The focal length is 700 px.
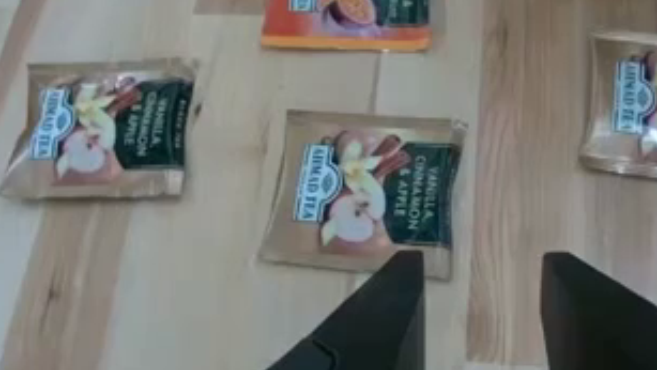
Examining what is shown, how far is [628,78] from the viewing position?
10.76 inches

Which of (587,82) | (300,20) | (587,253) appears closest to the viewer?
(587,253)

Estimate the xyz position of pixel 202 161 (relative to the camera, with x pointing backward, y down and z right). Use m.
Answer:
(-0.300, -0.010, -0.052)

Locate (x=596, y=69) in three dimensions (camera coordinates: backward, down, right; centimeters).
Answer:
(-27.9, -4.8, 11.2)

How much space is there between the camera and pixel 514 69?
290 millimetres

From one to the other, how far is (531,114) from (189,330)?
160mm

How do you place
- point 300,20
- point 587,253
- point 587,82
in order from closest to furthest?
point 587,253 → point 587,82 → point 300,20

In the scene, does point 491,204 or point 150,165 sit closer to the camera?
point 491,204

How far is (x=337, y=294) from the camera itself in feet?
0.884

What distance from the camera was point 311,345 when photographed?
0.075 meters

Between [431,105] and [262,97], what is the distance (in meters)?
0.073

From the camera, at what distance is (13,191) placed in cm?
30.4

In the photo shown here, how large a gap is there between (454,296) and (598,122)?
92mm

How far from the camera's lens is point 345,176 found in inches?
11.02

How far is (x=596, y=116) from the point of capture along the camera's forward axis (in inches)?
10.71

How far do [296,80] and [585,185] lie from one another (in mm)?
130

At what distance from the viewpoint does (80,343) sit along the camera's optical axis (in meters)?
0.281

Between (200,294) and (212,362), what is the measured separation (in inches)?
1.05

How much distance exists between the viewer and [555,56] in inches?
11.35

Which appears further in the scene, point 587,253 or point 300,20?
point 300,20

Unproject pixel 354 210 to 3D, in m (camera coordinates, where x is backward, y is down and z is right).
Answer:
(-0.274, 0.010, 0.011)

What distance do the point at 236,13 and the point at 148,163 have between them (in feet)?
0.266
